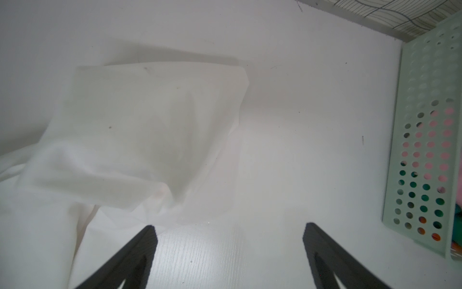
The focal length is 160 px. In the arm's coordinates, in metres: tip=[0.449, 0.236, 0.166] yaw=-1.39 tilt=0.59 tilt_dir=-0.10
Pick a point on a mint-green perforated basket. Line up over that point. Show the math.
Mint-green perforated basket: pixel (420, 100)
Spot straight below the gripper: (211, 189)
Offset right in the picture ≈ 0.328 m
Offset up in the picture ≈ 0.132 m
Picture right, in the arm's axes = (cos(yaw), sin(yaw)) = (cos(-1.39), sin(-1.39)) = (0.180, -0.984)
Picture up, in the arm's axes = (-sin(yaw), cos(yaw)) = (0.984, 0.180)
Move = offset right · picture right + offset up · picture up = 0.328 · (0.180, -0.984) + 0.132 · (0.984, 0.180) = (0.189, -0.299) m
Goal = tip + move = (0.449, 0.236) + (0.189, -0.299) = (0.638, -0.063) m
Distance to move = √(0.189² + (-0.299)²) = 0.354 m
Already lined up (within 0.02 m)? 0.354 ≥ 0.02, so no
